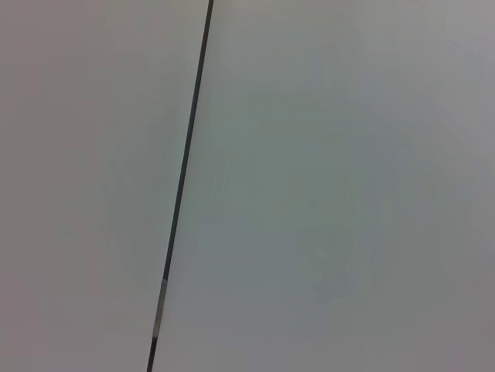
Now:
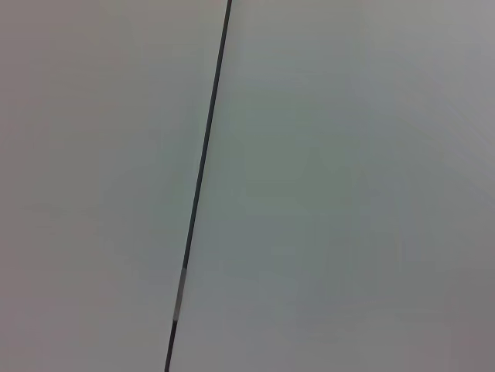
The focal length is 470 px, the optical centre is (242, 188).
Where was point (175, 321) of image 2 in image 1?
[154, 338]
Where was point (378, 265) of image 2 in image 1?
[375, 274]
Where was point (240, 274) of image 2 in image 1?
[227, 285]
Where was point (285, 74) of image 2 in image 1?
[273, 69]
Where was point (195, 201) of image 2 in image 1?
[177, 205]
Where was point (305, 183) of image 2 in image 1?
[296, 186]
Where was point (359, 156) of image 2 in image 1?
[353, 157]
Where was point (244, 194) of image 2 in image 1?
[231, 198]
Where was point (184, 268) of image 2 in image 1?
[165, 279]
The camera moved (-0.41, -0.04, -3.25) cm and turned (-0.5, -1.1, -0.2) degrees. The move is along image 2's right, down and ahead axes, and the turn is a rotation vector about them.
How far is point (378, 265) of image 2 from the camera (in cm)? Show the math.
Same point in image 1: (375, 274)
Lens distortion: small
Without the rotation = (375, 274) rotated by (0.5, 1.1, 0.2) degrees = (384, 271)
Parallax in x = 384 - 378 = 6 px, too small to triangulate
Depth ≈ 42.2 cm
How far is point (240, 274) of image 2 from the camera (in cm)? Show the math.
Same point in image 1: (227, 285)
Lens distortion: small
Without the rotation = (227, 285) rotated by (0.5, 1.1, 0.2) degrees = (236, 281)
Parallax in y = 281 - 274 = 7 px, too small to triangulate
Depth ≈ 41.9 cm
